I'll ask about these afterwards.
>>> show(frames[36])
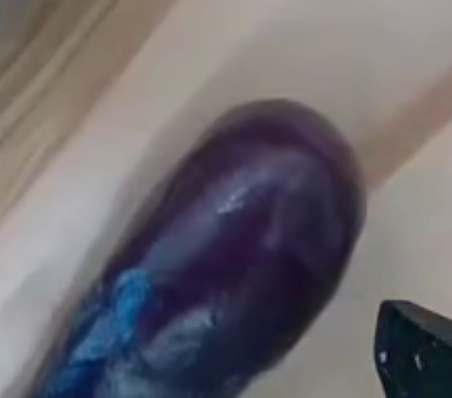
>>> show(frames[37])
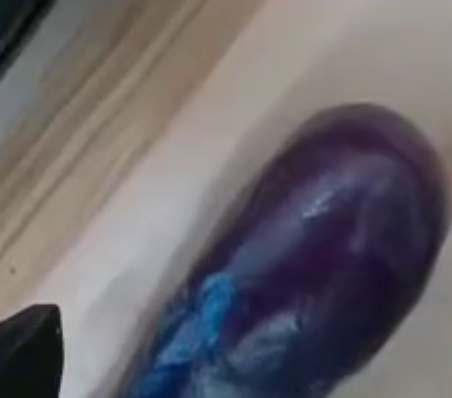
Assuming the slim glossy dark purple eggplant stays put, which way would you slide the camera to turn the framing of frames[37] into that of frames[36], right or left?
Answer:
right
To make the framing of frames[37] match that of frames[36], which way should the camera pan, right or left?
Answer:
right
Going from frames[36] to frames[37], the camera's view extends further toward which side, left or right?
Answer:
left
